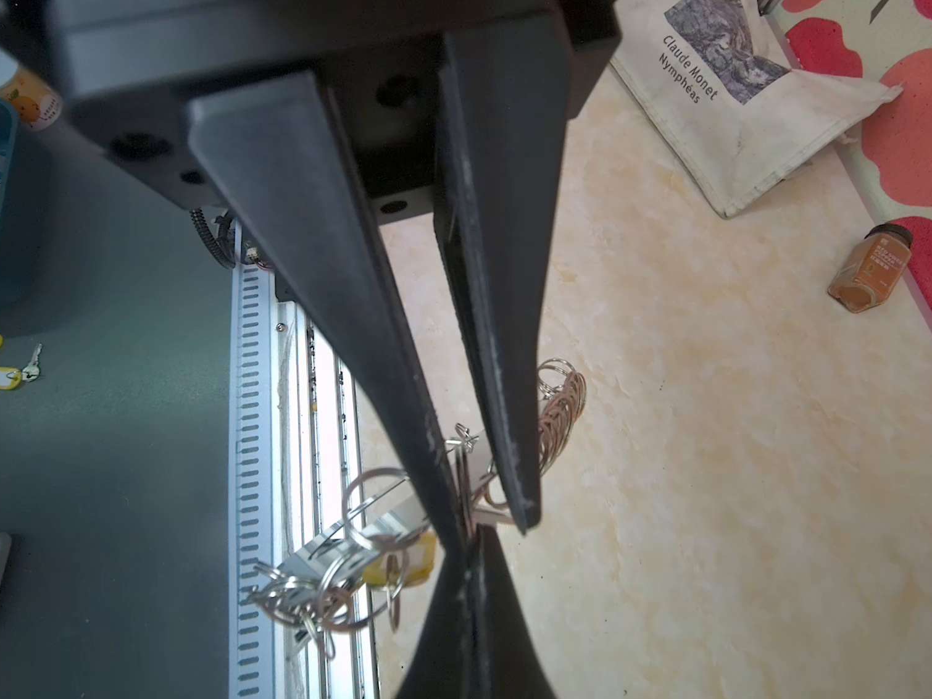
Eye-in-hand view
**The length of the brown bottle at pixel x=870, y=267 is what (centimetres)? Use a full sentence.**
From one end to the other, the brown bottle at pixel x=870, y=267 is roughly 11.6 centimetres.

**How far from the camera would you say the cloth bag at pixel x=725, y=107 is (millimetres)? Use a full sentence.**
The cloth bag at pixel x=725, y=107 is at a depth of 524 millimetres.

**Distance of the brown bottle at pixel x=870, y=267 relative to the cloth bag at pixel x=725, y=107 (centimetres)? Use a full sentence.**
The brown bottle at pixel x=870, y=267 lies at a distance from the cloth bag at pixel x=725, y=107 of about 24.7 centimetres.

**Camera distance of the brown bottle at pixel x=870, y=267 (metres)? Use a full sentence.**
The camera is separated from the brown bottle at pixel x=870, y=267 by 0.490 metres.

